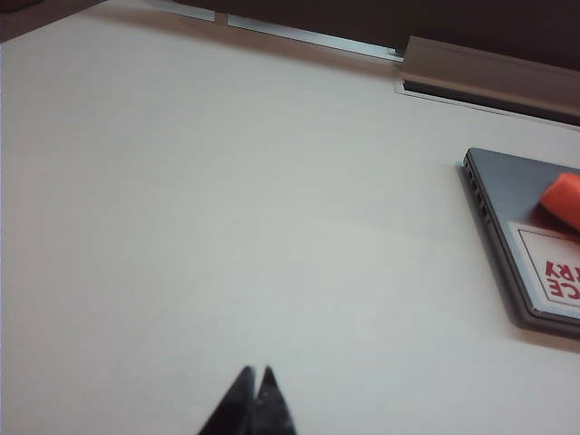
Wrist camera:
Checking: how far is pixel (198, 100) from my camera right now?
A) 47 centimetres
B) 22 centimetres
A) 47 centimetres
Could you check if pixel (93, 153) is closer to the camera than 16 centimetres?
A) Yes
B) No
B) No
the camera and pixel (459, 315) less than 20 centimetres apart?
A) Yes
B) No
B) No
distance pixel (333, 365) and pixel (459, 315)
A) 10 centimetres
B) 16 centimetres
A) 10 centimetres
